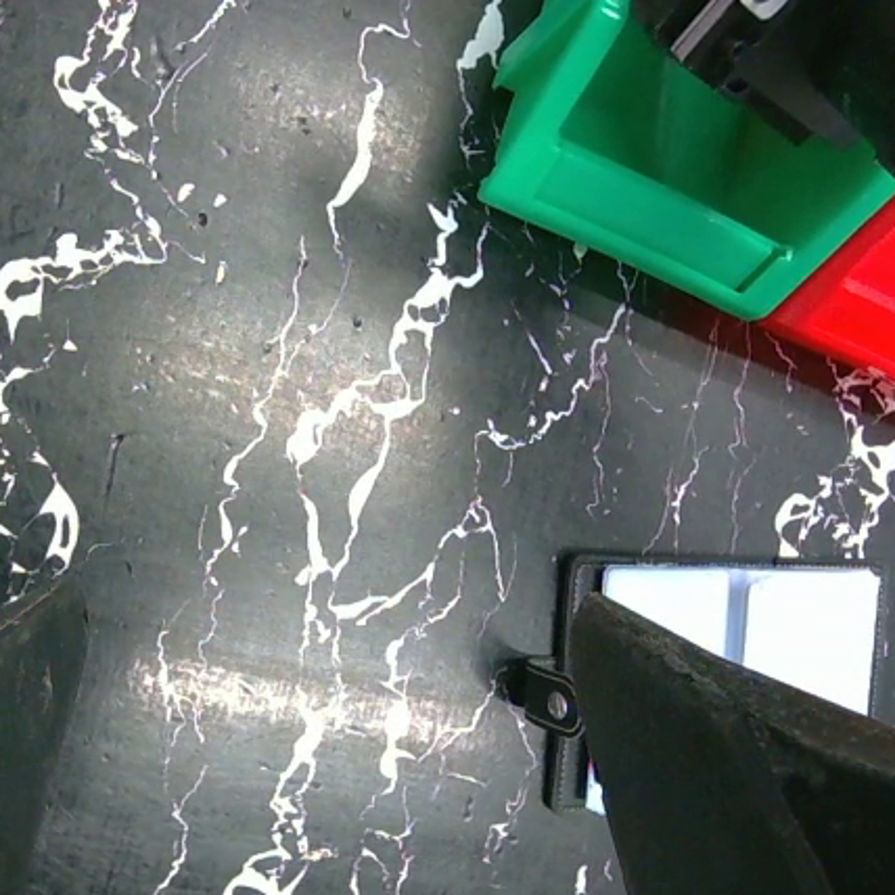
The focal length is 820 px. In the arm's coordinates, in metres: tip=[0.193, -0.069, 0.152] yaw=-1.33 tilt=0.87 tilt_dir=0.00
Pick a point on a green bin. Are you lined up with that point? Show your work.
Green bin: at (607, 99)
Spot straight below the gripper: (219, 547)
Gap right in the picture ≈ 0.147 m
Gap up in the picture ≈ 0.171 m
Picture right, in the arm's axes = (cos(yaw), sin(yaw)) = (cos(-1.33), sin(-1.33)) = (0.238, -0.971)
Picture up, in the arm's axes = (-sin(yaw), cos(yaw)) = (0.971, 0.238)
Move = gap right × picture right + gap up × picture up = 0.147 × (0.238, -0.971) + 0.171 × (0.971, 0.238) = (0.201, -0.102) m
New position = tip + move = (0.193, -0.069) + (0.201, -0.102) = (0.394, -0.171) m
Distance to move = √(0.201² + (-0.102)²) = 0.225 m
Lined up (within 0.02 m)? 0.225 ≥ 0.02, so no
